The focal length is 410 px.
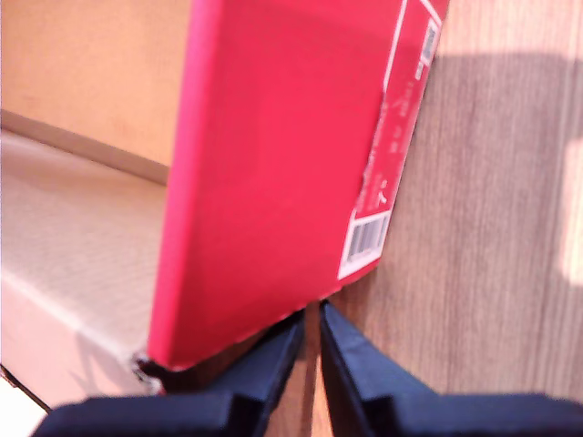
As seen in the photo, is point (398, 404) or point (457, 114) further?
point (457, 114)

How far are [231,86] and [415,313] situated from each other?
11.3 centimetres

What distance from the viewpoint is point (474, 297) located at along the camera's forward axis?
13.9 centimetres

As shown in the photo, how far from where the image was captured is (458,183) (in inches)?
5.39

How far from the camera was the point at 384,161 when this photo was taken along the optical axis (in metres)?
0.126

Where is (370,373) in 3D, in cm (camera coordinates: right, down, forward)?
(1.4, 3.1, 8.6)

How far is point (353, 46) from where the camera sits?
0.091m

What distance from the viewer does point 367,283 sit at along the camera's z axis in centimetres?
16.2

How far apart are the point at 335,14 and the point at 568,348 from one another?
0.386 ft

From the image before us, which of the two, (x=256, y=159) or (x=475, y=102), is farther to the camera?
(x=475, y=102)

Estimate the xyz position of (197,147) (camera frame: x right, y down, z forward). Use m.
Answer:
(-0.017, -0.013, 0.066)

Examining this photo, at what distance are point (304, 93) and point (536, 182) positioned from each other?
0.273 ft

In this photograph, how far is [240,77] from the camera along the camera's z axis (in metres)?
0.068

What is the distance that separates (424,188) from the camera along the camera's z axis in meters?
0.143

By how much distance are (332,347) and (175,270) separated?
48 mm

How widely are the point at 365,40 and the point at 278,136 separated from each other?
0.035 metres

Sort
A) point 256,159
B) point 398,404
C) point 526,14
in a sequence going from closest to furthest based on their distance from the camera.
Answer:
point 398,404
point 256,159
point 526,14

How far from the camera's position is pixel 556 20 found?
116 millimetres

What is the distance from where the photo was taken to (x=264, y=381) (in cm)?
8.4

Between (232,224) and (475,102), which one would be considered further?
(475,102)

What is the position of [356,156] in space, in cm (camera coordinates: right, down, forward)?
(1.5, -1.9, 10.9)

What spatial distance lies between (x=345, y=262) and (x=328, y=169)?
0.037m

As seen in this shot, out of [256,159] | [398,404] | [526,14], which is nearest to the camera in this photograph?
[398,404]
